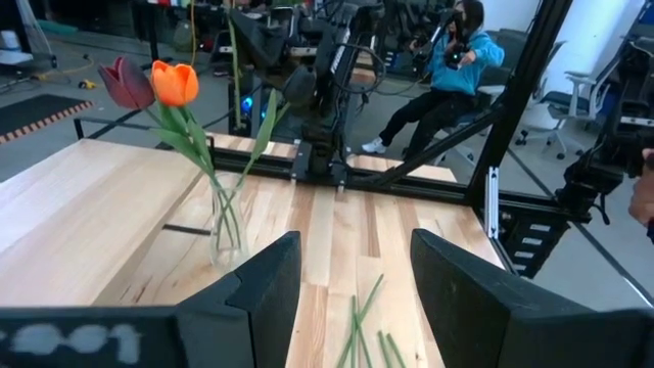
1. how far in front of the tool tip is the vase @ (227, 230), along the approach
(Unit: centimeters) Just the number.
35.6
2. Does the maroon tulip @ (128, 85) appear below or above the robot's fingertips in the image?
above
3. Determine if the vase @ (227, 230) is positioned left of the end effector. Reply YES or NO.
YES
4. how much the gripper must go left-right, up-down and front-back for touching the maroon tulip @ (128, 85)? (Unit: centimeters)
left by 19.5, up by 4.0 and forward by 21.8
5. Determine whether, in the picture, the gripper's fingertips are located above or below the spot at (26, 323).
above
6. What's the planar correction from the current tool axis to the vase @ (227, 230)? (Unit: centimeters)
left by 16.7 and down by 18.0
